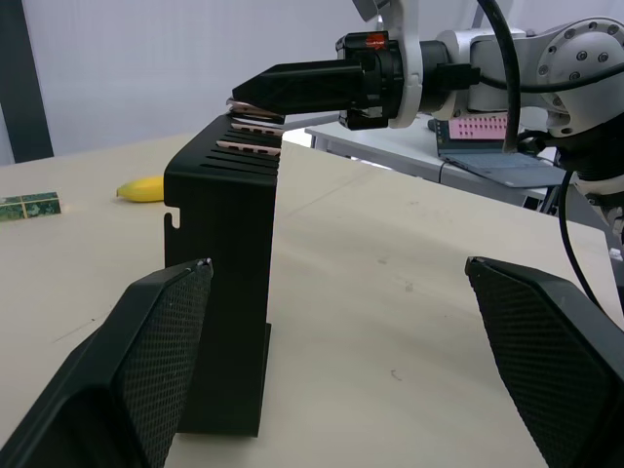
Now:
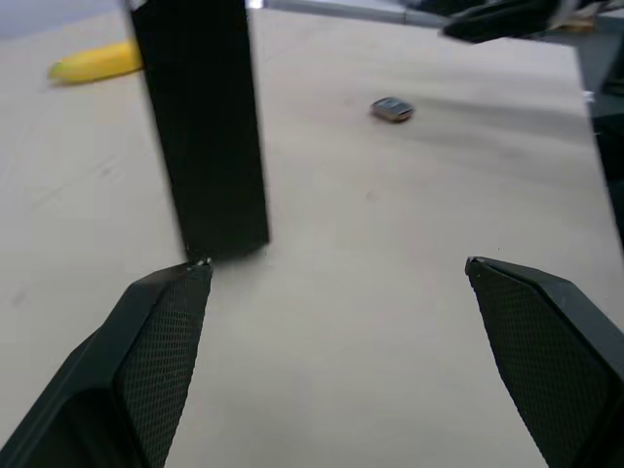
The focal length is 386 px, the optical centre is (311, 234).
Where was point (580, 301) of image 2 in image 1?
on the gripper
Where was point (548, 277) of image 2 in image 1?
on the gripper
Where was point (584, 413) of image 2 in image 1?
on the gripper
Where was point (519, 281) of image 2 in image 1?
on the gripper
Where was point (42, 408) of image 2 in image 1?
on the gripper
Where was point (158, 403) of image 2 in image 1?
on the gripper
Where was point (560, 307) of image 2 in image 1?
on the gripper
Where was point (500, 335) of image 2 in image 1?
on the gripper
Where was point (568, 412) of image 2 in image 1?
on the gripper
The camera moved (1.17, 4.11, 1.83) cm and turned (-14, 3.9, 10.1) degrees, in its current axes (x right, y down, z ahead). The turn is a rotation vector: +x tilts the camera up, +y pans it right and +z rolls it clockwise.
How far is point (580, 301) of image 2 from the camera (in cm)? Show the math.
Same point in image 1: it moves with the camera, so can't triangulate
Depth ≈ 6.8 cm
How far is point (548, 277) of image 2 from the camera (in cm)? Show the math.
Same point in image 1: it moves with the camera, so can't triangulate
Depth ≈ 7.6 cm
